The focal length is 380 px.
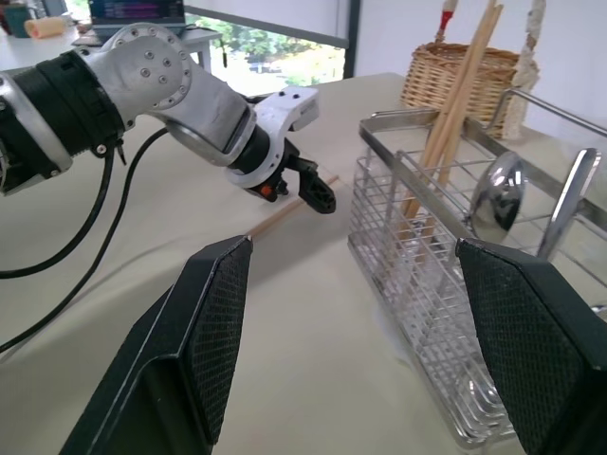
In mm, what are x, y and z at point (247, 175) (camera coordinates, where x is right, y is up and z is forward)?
(-49, 48, 354)

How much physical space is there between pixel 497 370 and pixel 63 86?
0.265 meters

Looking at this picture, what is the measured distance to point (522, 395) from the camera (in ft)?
0.228

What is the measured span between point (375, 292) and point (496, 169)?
0.168 meters

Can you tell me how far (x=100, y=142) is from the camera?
0.254 m

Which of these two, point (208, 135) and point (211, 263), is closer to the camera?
point (211, 263)

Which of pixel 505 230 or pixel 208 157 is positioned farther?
pixel 208 157

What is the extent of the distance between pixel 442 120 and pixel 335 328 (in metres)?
0.191

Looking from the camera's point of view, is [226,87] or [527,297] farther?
[226,87]

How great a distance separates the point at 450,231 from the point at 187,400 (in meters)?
0.175

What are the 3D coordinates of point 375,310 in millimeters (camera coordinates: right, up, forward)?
(64, -71, 318)

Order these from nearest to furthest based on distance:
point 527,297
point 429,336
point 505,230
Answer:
point 527,297
point 505,230
point 429,336

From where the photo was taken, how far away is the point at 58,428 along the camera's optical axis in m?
0.240

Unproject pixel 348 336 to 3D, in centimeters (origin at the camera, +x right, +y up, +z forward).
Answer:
(3.9, -8.8, 29.8)

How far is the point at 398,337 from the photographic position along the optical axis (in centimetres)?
29.7

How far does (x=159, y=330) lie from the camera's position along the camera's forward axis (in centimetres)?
6.1

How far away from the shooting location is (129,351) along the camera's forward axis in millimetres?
59

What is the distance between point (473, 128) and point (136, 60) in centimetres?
24.8

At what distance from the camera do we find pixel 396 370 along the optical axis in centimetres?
27.5

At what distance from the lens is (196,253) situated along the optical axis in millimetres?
82

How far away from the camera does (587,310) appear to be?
63 mm

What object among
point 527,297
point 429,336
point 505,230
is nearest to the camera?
point 527,297
